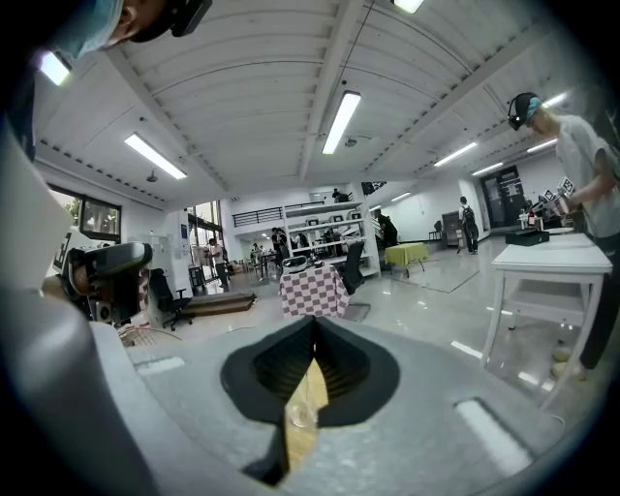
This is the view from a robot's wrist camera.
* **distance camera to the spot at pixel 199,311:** 2.66 metres.
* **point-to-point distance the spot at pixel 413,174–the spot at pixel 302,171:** 3.82 metres.
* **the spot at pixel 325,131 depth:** 2.24 metres.
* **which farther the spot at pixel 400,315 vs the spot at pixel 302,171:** The spot at pixel 302,171.
